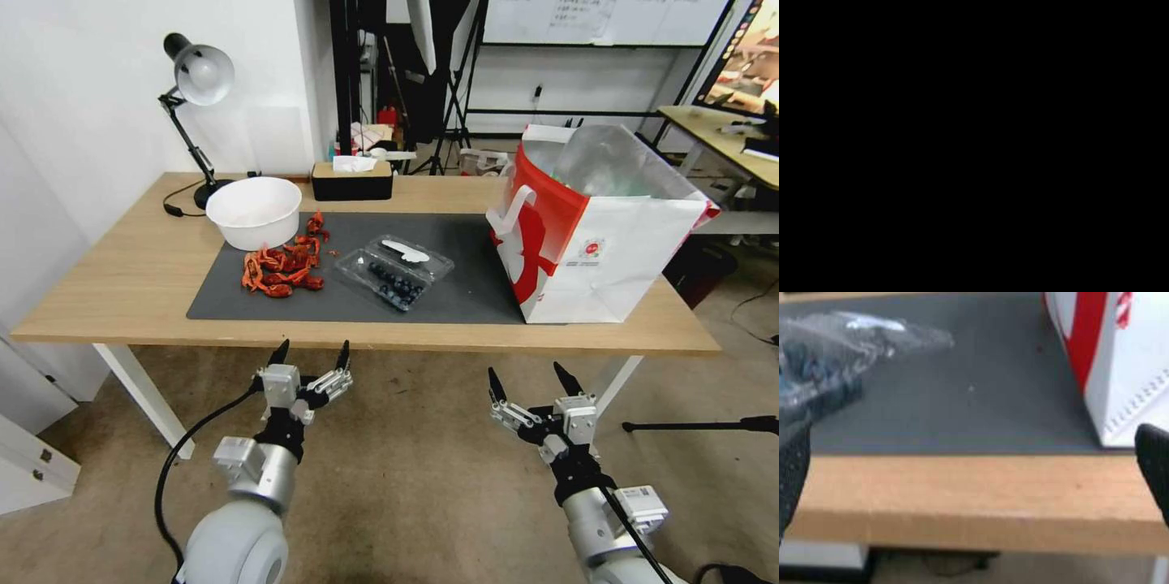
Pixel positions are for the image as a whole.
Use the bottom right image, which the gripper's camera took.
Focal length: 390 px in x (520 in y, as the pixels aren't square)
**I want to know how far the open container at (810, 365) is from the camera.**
Approximately 37.6 cm

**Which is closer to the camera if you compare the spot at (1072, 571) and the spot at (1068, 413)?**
The spot at (1068, 413)

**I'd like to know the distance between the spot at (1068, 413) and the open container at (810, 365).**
Approximately 24.8 cm

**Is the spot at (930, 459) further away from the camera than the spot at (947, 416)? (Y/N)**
N

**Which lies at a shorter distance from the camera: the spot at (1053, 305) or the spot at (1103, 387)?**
The spot at (1103, 387)

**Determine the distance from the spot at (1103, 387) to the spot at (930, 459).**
Approximately 12.3 cm

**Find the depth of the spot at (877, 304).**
Approximately 60.7 cm

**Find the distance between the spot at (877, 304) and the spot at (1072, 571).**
Approximately 91.9 cm

